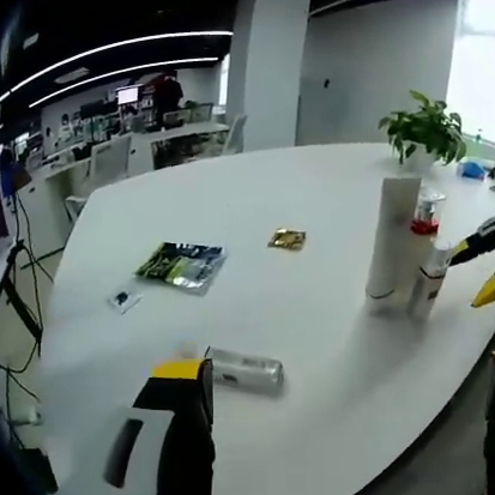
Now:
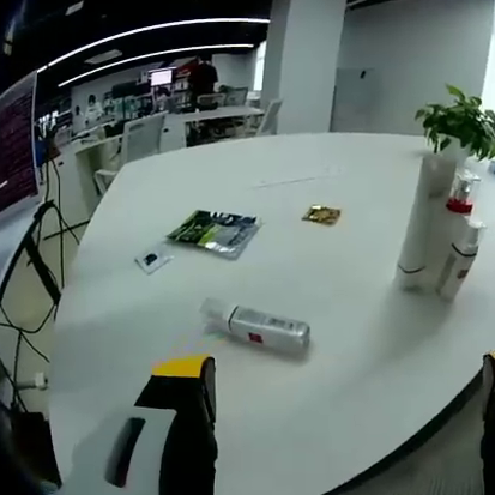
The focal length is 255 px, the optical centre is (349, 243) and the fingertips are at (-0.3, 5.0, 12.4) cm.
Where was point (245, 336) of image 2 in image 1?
[219, 376]
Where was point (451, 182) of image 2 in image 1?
[414, 205]
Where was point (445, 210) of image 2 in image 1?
[410, 233]
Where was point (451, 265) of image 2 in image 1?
[420, 287]
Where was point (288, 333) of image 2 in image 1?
[261, 372]
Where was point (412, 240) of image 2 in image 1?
[379, 266]
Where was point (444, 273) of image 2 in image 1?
[414, 295]
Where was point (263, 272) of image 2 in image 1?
[231, 307]
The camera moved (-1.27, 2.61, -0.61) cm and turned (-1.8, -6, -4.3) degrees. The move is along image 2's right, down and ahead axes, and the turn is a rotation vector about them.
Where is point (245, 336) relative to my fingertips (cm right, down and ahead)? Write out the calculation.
Match in image 1: (219, 376)
Lens distortion: too large to triangulate
Depth by eye ≈ 23.9 cm
Right of the camera ≈ -11.0 cm
Down from the camera ≈ 9.8 cm
Offset = (right, down, depth) − fingertips = (-11.0, 9.8, 23.9) − (-0.3, 5.0, 12.4) = (-10.7, 4.8, 11.5) cm
Between the fingers? no
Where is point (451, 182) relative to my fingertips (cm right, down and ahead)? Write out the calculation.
Match in image 1: (414, 205)
Lens distortion: too large to triangulate
Depth by eye ≈ 27.6 cm
Right of the camera ≈ 12.0 cm
Down from the camera ≈ -7.1 cm
Offset = (right, down, depth) − fingertips = (12.0, -7.1, 27.6) − (-0.3, 5.0, 12.4) = (12.3, -12.1, 15.2) cm
Between the fingers? no
